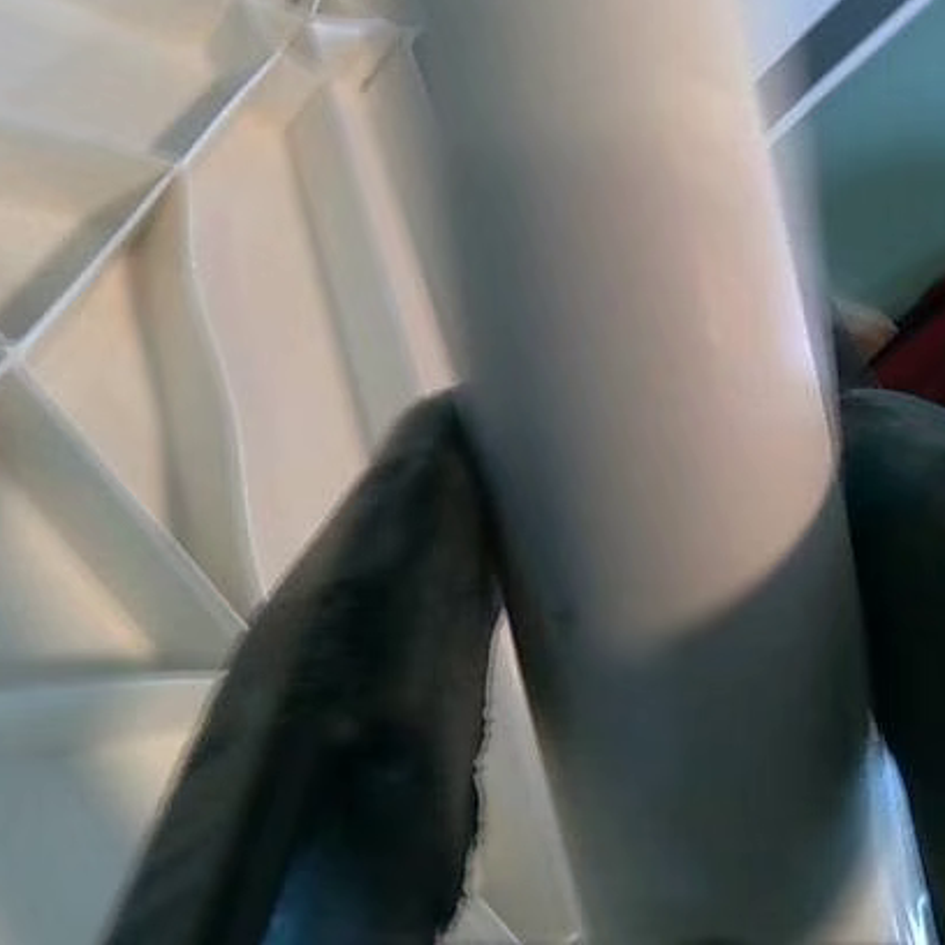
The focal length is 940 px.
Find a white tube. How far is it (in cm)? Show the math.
Pixel: (661, 457)
Endpoints: (472, 411), (813, 353)
Apparent size = √((813 - 472)² + (411 - 353)²) = 346 px
Real size ≈ 2.8 cm
Depth = focal length · real size / apparent size = 940 · 2.8 / 346 = 7.6 cm
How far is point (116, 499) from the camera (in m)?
0.207
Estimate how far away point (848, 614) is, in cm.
7.6
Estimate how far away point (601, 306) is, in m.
0.072
